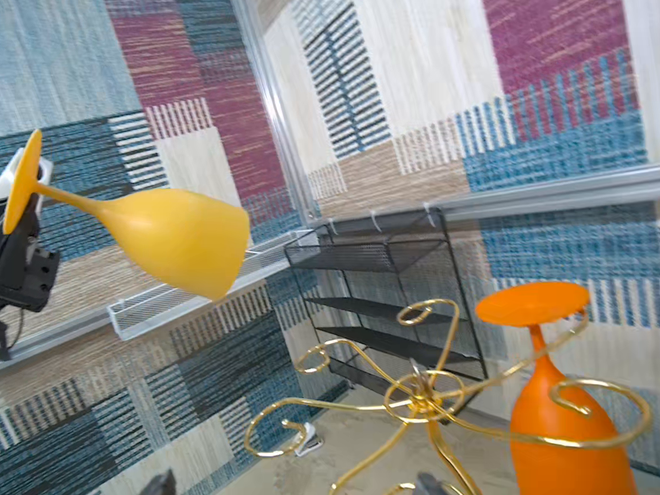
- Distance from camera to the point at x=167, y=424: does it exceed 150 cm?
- No.
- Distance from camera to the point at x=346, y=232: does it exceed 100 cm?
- No.
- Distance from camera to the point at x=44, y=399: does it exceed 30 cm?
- Yes.
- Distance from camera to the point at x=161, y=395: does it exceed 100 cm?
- No.
